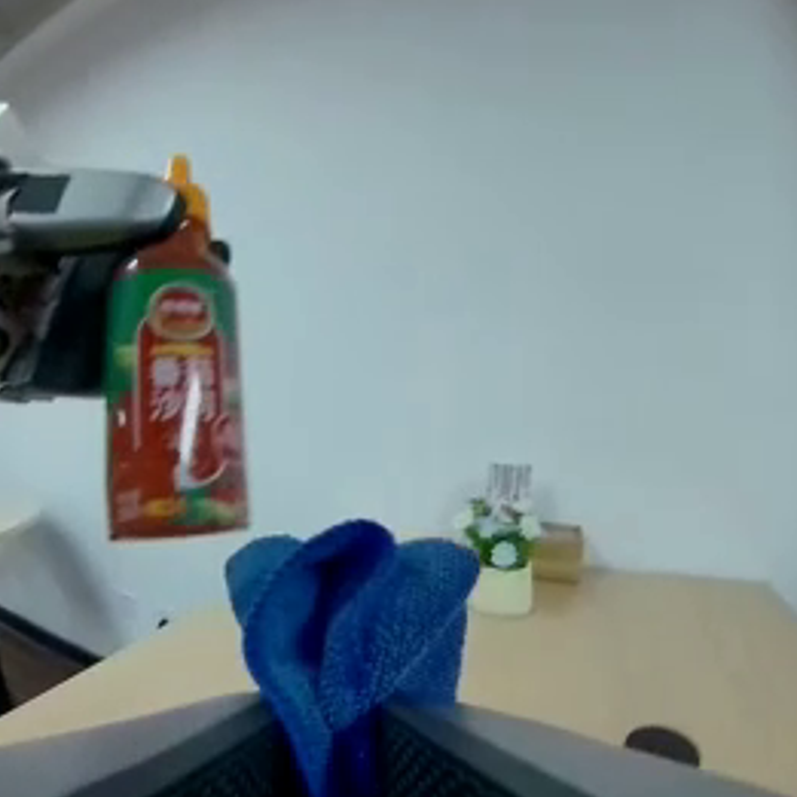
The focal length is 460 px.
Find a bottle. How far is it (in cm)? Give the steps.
Pixel: (172, 386)
Opposite edges: (107, 350), (235, 343)
Size in the image = sqrt((235 - 107)^2 + (350 - 343)^2) = 128 px
Physical size ≈ 4.8 cm
Distance from the camera = focal length * physical size / size in the image = 460 * 4.8 / 128 = 17.2 cm
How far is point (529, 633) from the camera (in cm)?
62.6
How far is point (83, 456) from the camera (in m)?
1.437
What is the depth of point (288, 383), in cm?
109.3
